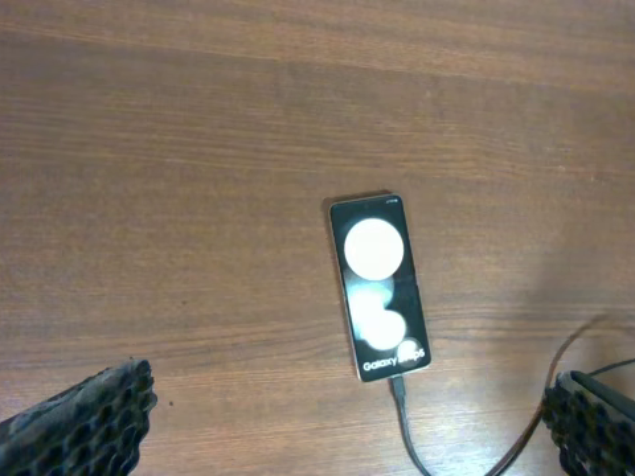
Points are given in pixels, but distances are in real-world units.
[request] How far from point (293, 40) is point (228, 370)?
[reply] 306 mm
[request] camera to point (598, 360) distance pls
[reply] 428 mm
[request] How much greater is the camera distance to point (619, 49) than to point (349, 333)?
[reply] 74 mm
